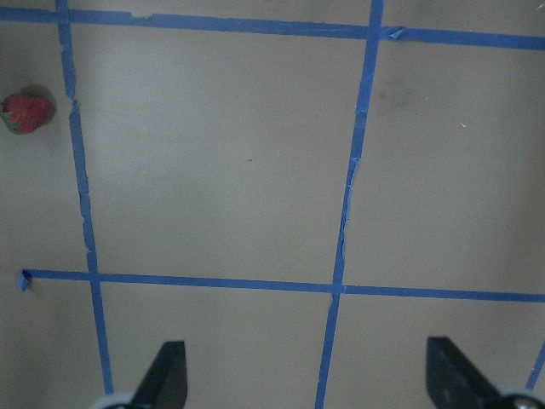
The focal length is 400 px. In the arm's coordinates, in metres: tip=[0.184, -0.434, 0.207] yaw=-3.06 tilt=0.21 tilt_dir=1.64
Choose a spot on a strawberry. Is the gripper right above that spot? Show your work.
Strawberry: pixel (25, 112)
Where the gripper would land: (288, 195)
Offset right in the image ≈ -0.209 m
Offset up in the image ≈ 0.083 m
Image right, in the arm's axes = (cos(yaw), sin(yaw)) = (cos(-3.06), sin(-3.06)) = (-0.997, -0.082)
Image up, in the arm's axes = (-sin(yaw), cos(yaw)) = (0.082, -0.997)
Move = offset right × image right + offset up × image up = -0.209 × (-0.997, -0.082) + 0.083 × (0.082, -0.997) = (0.215, -0.066) m
Target = tip + move = (0.184, -0.434) + (0.215, -0.066) = (0.399, -0.500) m
Length of the move = √(0.215² + (-0.066)²) = 0.225 m
Lined up (within 0.02 m)? 0.225 ≥ 0.02, so no
